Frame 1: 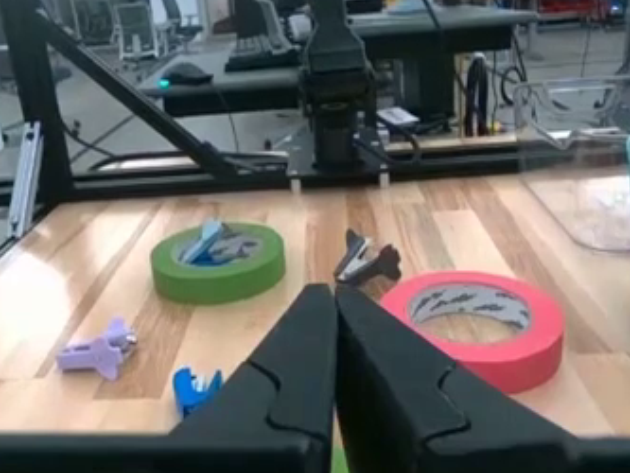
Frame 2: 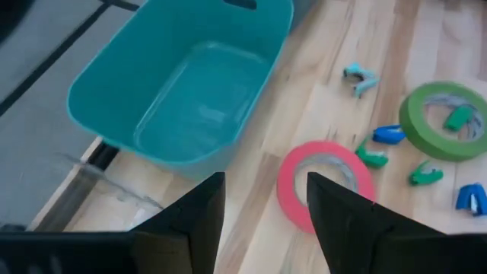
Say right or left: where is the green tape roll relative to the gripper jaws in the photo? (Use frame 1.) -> Left.
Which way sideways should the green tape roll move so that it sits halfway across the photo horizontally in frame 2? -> Left.
